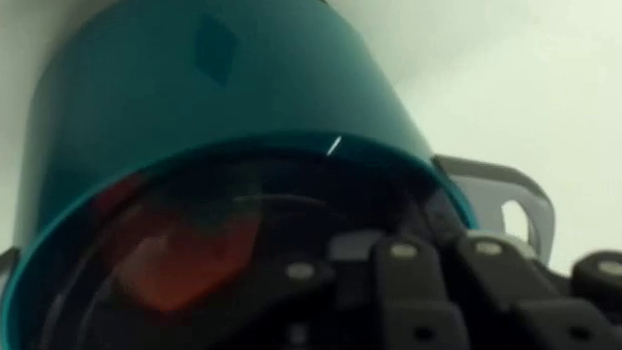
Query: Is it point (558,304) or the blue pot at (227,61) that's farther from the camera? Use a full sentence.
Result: Between the blue pot at (227,61) and point (558,304), the one that lies farther from the camera is the blue pot at (227,61).
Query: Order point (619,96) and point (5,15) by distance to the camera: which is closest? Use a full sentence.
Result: Looking at point (619,96) and point (5,15), the camera sits closer to point (5,15).
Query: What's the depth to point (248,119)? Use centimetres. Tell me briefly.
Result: The estimated depth of point (248,119) from the camera is 15.0cm.
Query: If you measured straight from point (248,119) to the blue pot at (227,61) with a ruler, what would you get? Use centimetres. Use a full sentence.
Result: The direct distance between point (248,119) and the blue pot at (227,61) works out to 2.3cm.
